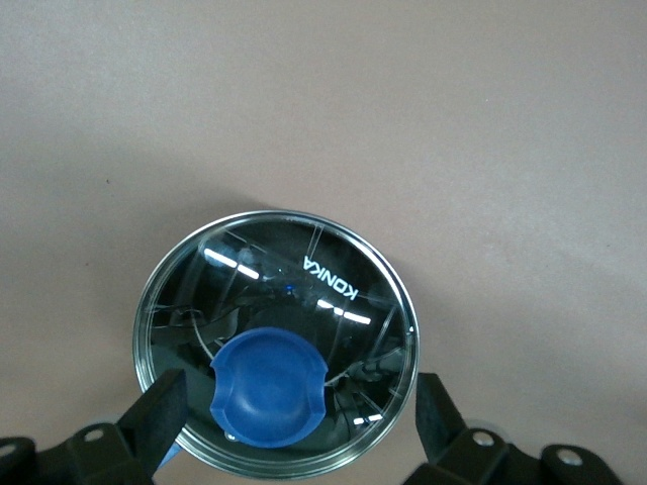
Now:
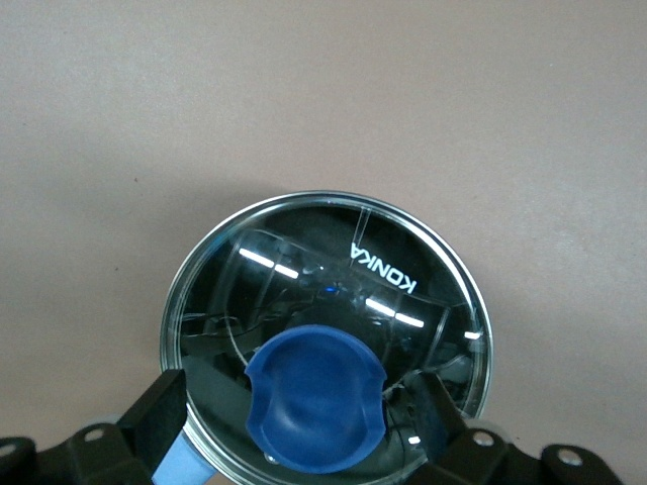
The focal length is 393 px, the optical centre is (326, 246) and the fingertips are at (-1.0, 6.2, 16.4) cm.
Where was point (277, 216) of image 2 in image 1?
[242, 229]
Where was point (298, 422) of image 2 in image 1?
[255, 406]
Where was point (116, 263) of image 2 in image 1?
[87, 258]
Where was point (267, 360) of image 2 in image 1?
[230, 355]
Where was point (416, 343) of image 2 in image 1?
[357, 340]
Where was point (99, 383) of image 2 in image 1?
[68, 369]
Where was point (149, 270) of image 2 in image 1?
[118, 266]
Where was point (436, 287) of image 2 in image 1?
[374, 296]
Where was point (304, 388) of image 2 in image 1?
[260, 379]
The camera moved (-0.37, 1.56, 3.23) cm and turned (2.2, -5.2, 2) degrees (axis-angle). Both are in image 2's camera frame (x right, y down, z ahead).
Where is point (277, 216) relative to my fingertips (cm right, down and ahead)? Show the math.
Match in image 1: (242, 229)
Lens distortion: small
Corrected for the turn = (242, 229) rotated by (-2.2, 5.2, -2) degrees = (278, 247)
Parallax in y = 247 − 216 = 31 px
Pixels from centre = 247 − 246 = 1 px
Depth = (focal length × move down − pixels from centre × move ahead) ÷ parallax = (393 × 1.56 − 1 × 3.23) ÷ 31 = (613.08 − 3.23) ÷ 31 = 609.85 ÷ 31 = 19.7 cm
Right of the camera = (x − centre x) × depth ÷ focal length = (277 − 326) × 19.7 ÷ 393 = -2.5 cm
Down from the camera = (y − centre y) × depth ÷ focal length = (216 − 246) × 19.7 ÷ 393 = -1.5 cm
From the fingertips = (right, down, depth) − fingertips = (-2.5, -1.5, 19.7) − (-1.0, 6.2, 16.4) = (-1.5, -7.7, 3.3) cm
Between the fingers? no
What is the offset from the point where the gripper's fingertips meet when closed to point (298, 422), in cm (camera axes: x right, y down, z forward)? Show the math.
Match in image 1: (255, 406)
Lens distortion: small
Corrected for the turn = (255, 406) rotated by (-2.2, 5.2, -2) degrees = (296, 424)
Parallax in x = 296 − 298 = -2 px, too small to triangulate
Depth ≈ 15.9 cm
Right of the camera = (x − centre x) × depth ÷ focal length = (298 − 326) × 15.9 ÷ 393 = -1.1 cm
Down from the camera = (y − centre y) × depth ÷ focal length = (422 − 246) × 15.9 ÷ 393 = 7.1 cm
From the fingertips = (right, down, depth) − fingertips = (-1.1, 7.1, 15.9) − (-1.0, 6.2, 16.4) = (-0.1, 0.9, -0.5) cm
Between the fingers? yes
